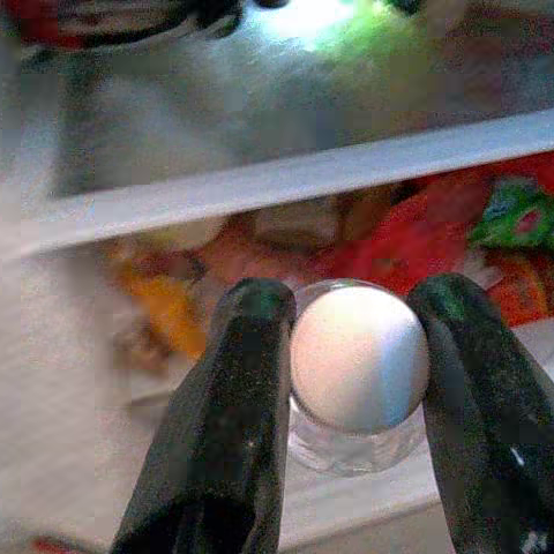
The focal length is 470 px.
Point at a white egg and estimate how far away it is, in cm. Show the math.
Position in the image: (358, 341)
Edge pixels: (359, 286), (359, 432)
Apparent size = 432 − 286 = 146 px
Real size ≈ 2.6 cm
Distance from the camera = focal length × real size ÷ apparent size = 470 × 2.6 ÷ 146 = 8.4 cm
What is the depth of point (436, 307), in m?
0.086
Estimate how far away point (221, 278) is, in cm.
42.9
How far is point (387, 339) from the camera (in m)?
0.086
